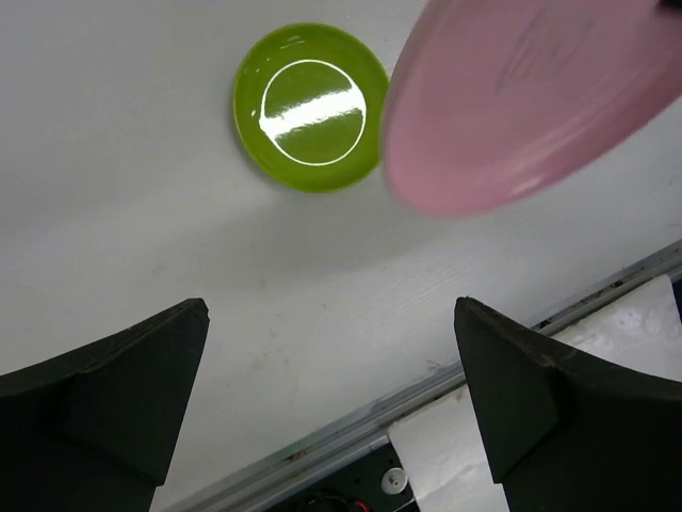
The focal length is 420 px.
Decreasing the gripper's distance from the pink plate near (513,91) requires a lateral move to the right.
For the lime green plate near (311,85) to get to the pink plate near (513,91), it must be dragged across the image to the right.
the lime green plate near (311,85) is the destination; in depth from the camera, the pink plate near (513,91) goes farther
